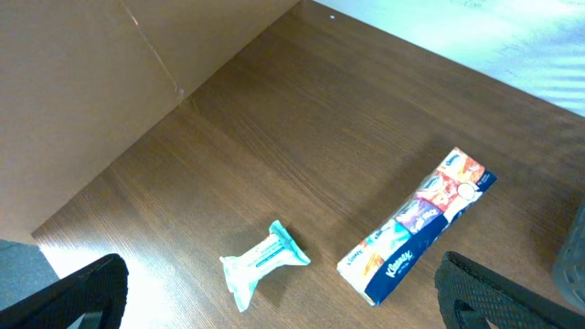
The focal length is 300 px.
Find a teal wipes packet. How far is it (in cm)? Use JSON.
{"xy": [277, 251], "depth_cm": 43.8}
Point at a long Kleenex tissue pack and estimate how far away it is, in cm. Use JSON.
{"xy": [377, 264], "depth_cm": 40.2}
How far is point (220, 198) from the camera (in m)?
0.54
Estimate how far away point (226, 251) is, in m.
0.49
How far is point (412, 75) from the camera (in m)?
0.61
